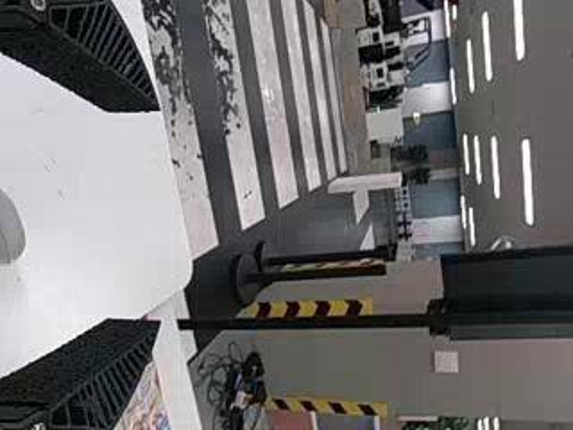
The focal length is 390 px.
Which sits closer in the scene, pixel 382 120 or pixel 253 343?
pixel 253 343

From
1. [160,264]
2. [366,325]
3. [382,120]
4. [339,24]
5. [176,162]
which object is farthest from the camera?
[382,120]

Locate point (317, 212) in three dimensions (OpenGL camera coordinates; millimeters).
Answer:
(351, 30, -4321)

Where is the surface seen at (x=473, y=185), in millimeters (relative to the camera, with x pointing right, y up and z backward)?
(5310, 840, -10820)

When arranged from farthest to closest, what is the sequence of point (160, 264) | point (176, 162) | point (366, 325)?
point (176, 162) → point (366, 325) → point (160, 264)

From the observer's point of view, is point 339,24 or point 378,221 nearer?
point 339,24

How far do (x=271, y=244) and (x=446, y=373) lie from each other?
1451mm

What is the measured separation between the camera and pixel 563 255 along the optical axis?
1299 millimetres

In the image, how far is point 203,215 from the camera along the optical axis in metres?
2.12

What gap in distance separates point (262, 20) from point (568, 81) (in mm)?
3175

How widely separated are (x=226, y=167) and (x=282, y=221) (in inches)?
38.04

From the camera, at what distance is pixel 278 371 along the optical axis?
8.093ft

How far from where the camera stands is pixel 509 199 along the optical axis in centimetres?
693.4

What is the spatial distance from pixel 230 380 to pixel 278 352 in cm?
37.1

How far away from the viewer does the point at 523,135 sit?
572.0 centimetres

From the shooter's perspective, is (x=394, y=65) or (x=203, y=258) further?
(x=394, y=65)

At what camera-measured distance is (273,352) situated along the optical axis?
2.43 metres

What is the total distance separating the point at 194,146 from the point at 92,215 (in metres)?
1.69

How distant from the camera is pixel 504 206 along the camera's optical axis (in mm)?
7422

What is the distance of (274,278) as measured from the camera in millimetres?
2392

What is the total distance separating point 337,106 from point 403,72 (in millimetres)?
4045

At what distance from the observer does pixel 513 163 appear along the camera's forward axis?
6426 millimetres

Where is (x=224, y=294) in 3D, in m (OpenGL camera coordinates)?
(-0.353, -0.458, -2.251)
